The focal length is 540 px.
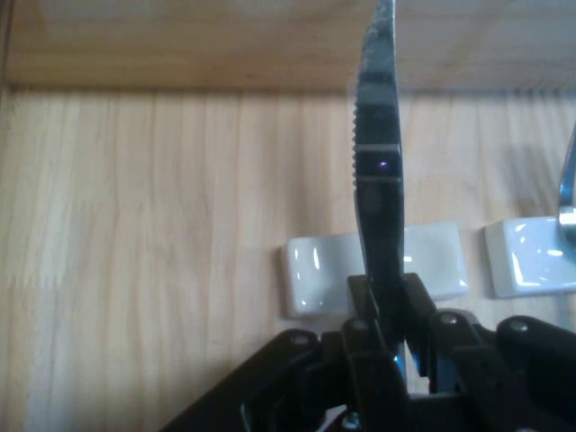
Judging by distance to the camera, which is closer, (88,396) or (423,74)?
(88,396)

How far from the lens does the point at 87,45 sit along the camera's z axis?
0.23 metres

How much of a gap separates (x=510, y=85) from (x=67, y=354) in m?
0.23

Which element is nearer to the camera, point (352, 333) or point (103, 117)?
point (352, 333)

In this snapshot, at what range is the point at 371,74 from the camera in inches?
6.44

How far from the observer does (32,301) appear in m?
0.23

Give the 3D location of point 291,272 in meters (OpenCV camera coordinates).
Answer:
(0.001, 0.024, 0.224)

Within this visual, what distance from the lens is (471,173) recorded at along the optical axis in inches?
10.03

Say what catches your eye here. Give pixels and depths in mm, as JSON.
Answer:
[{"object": "serrated knife", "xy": [378, 163], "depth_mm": 165}]

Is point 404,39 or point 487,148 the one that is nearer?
point 404,39

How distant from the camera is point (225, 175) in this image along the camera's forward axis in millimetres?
250

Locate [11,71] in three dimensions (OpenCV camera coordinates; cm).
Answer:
(-12.3, -6.4, 24.3)

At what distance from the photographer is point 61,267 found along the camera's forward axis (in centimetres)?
23.7

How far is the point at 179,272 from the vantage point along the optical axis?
23.8 centimetres

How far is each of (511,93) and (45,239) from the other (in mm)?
227

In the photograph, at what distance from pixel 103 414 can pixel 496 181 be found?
0.652 ft

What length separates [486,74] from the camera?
0.816ft

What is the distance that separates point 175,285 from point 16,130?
4.15 inches
